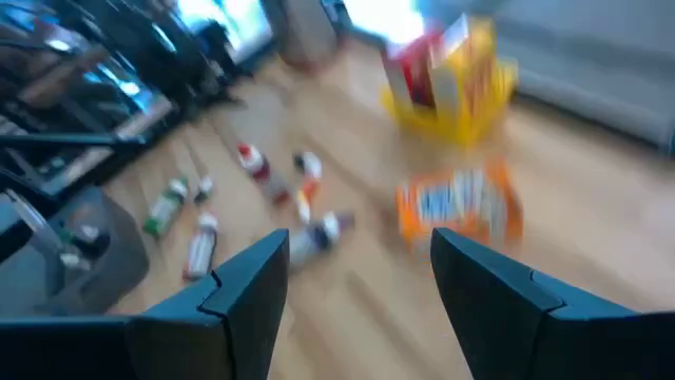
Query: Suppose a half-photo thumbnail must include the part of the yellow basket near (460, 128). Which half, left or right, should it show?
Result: right
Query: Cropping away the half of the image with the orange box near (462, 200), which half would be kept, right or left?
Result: left
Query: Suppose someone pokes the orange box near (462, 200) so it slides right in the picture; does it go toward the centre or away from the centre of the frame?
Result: away from the centre
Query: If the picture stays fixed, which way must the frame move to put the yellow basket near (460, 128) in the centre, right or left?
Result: right
